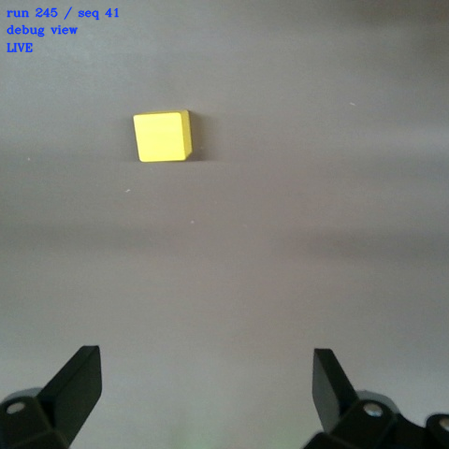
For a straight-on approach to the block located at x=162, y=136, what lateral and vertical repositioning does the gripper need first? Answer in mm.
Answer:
I'd say 62 mm to the left and 127 mm up.
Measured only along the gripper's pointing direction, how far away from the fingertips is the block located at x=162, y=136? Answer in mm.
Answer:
Approx. 228 mm.
